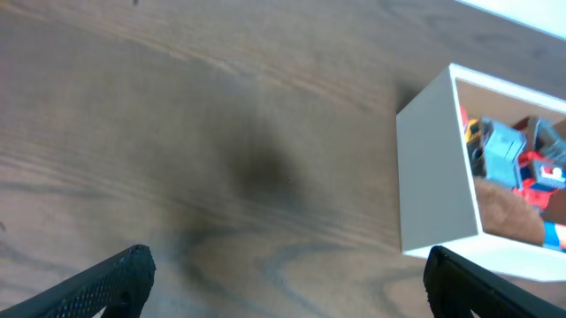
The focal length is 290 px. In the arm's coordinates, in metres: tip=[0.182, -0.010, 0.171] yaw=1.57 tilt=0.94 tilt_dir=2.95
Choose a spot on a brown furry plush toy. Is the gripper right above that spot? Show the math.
Brown furry plush toy: at (511, 220)
Going straight down, the gripper lands at: (230, 286)
Gap right in the image ≈ 0.250 m
Gap up in the image ≈ 0.057 m
Image right, in the arm's axes = (cos(yaw), sin(yaw)) = (cos(1.57), sin(1.57)) = (0.001, 1.000)
Image up, in the arm's axes = (-sin(yaw), cos(yaw)) = (-1.000, 0.001)
Move = gap right × image right + gap up × image up = 0.250 × (0.001, 1.000) + 0.057 × (-1.000, 0.001) = (-0.057, 0.250) m
New position = tip + move = (0.182, -0.010) + (-0.057, 0.250) = (0.125, 0.240) m
Length of the move = √((-0.057)² + 0.250²) = 0.256 m
Lined up (within 0.02 m)? 0.256 ≥ 0.02, so no
